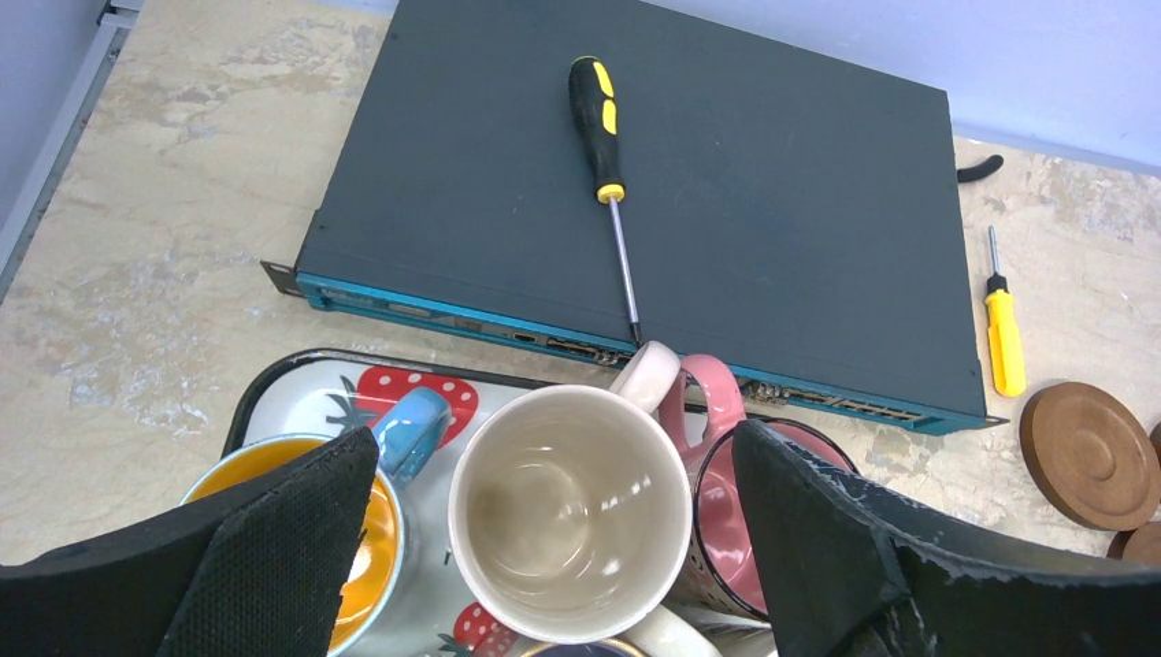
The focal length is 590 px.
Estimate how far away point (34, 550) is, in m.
0.293
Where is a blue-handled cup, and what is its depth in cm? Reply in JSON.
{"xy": [408, 431], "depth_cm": 25.3}
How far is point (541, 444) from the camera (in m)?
0.285
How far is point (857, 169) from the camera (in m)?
0.438
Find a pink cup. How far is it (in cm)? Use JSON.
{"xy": [719, 587], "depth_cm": 23.0}
